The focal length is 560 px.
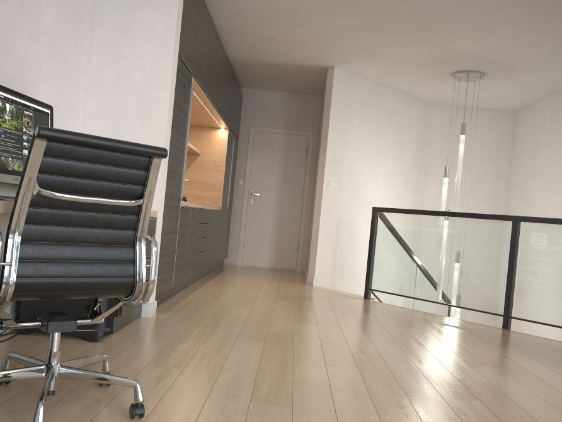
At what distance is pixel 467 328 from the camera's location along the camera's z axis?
15.7 ft

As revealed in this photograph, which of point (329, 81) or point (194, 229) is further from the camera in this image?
point (329, 81)

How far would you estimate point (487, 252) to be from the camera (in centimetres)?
513

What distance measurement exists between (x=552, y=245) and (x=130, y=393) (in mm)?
3819

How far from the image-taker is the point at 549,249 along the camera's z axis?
474 centimetres

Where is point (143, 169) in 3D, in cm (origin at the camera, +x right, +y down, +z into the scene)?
(-49, -15, 200)

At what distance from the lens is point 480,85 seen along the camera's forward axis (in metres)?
7.16

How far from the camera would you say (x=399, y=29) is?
542 cm

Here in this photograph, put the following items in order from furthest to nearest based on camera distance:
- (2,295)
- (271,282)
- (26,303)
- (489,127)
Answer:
(489,127) → (271,282) → (26,303) → (2,295)

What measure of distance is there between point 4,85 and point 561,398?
329 centimetres

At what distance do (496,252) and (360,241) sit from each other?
2.54 m

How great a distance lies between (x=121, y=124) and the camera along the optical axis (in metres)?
3.94

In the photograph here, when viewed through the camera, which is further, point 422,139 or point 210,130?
point 422,139

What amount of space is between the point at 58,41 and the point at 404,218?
12.2 ft

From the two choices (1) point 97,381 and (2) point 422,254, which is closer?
(1) point 97,381

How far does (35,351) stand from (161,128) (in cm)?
178

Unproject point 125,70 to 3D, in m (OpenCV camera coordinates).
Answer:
(-1.10, -0.99, 3.95)

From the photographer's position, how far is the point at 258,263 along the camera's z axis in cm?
848

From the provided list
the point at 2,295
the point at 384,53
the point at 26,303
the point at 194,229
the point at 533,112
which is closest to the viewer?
the point at 2,295

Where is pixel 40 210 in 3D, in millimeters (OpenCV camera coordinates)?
(-787, -2, 1810)

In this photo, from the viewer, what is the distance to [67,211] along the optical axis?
1872mm

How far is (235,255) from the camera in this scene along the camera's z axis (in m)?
8.49

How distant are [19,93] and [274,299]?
125 inches
